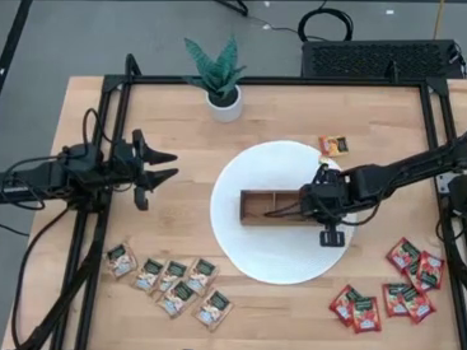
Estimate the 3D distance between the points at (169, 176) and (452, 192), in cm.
63.9
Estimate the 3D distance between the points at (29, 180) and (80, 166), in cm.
16.0
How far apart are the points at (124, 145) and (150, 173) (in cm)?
8.3
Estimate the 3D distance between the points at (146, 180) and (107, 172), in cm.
8.8
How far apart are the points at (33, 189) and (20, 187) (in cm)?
2.4
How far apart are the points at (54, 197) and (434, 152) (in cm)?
82.0
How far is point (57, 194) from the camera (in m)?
0.861
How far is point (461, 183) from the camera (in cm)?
89.1
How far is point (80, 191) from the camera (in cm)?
90.9
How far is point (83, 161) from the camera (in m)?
0.786
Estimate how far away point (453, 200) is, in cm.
92.0
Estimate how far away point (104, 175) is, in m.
0.858
